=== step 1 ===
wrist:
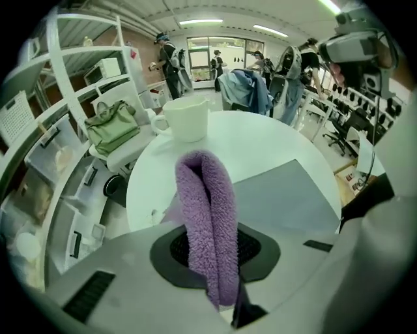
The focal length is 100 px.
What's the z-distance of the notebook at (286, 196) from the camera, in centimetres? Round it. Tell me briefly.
Roughly 13 centimetres.
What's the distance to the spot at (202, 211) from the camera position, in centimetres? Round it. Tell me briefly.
I'd say 6 centimetres.
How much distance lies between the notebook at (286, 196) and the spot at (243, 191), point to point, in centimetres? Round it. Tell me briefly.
Just about 7 centimetres.
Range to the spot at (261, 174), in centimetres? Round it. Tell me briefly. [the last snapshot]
Approximately 15 centimetres.
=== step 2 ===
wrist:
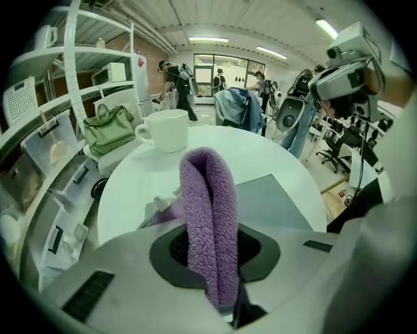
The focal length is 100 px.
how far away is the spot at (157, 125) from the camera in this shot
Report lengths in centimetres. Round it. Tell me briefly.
18 centimetres, roughly.
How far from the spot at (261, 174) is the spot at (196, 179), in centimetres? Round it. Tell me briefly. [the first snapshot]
Looks like 13 centimetres.
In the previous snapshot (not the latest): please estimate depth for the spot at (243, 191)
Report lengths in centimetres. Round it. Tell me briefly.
Maybe 14 centimetres.
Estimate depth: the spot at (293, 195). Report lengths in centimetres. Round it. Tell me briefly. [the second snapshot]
It's roughly 15 centimetres from the lens.
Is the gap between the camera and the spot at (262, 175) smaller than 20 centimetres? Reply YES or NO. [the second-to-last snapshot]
YES
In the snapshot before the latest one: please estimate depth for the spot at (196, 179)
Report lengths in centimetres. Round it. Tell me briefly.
7 centimetres.
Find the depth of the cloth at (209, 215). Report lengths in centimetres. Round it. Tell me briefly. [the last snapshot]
Around 6 centimetres.
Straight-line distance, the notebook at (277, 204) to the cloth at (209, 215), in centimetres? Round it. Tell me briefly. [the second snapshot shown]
Somewhere around 13 centimetres.
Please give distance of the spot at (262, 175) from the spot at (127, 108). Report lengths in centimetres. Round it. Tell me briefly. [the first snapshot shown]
About 114 centimetres apart.
